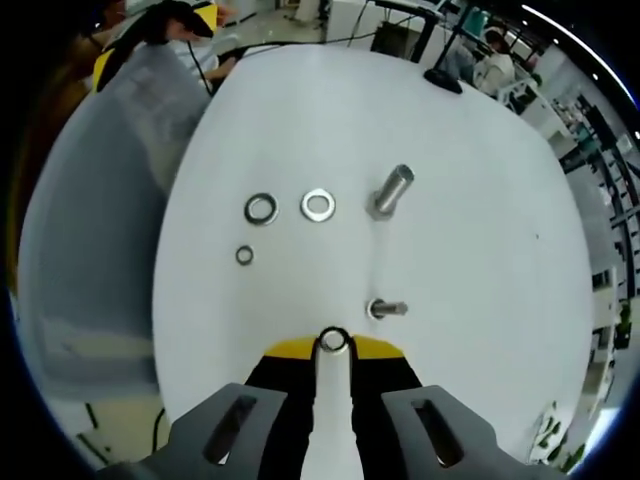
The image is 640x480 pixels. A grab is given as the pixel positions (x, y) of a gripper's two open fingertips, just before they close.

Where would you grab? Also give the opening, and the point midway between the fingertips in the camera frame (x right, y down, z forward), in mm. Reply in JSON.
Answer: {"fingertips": [[387, 326], [389, 289]], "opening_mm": 30, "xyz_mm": [49, 51, 160]}

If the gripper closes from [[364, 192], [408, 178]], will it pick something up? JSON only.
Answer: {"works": true}

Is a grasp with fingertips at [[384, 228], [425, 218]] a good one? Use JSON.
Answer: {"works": false, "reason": "misses"}

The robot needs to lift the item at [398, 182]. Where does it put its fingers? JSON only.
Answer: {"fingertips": [[357, 188], [421, 193]]}

